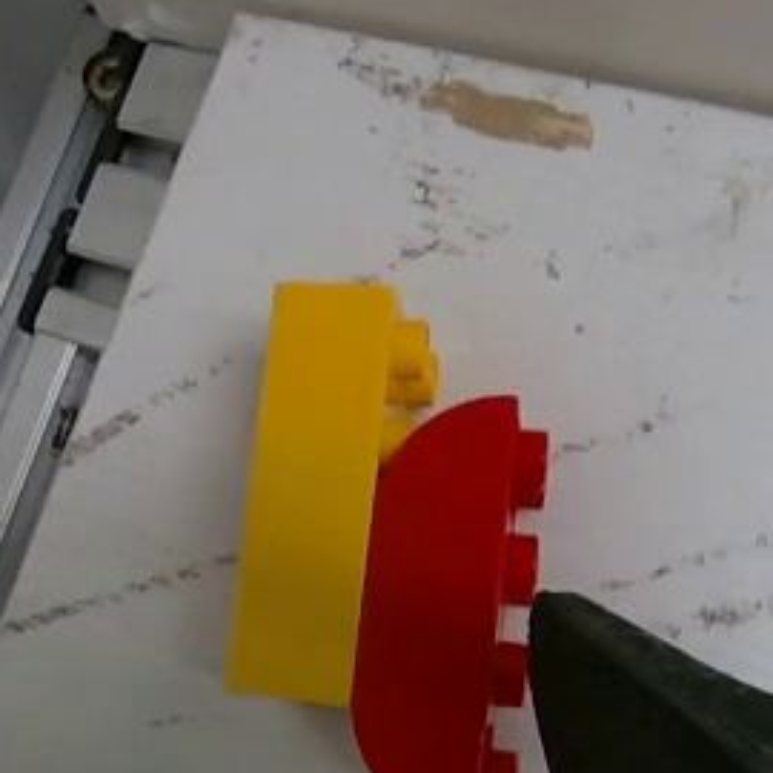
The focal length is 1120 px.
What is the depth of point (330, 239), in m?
0.21
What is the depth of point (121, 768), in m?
0.20
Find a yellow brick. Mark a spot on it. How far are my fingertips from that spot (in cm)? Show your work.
Where the fingertips would meet: pixel (187, 616), depth ≈ 14.9 cm
Yellow brick: pixel (347, 356), depth ≈ 17.1 cm
Ahead = object depth − fingertip depth = 17.1 − 14.9 = 2.2 cm
Right of the fingertips ≈ 2.4 cm
Down from the fingertips ≈ -3.7 cm
Straight-line distance = √(ahead² + right² + down²) = √(2.2² + 2.4² + (-3.7)²) = 4.9 cm
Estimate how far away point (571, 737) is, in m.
0.13
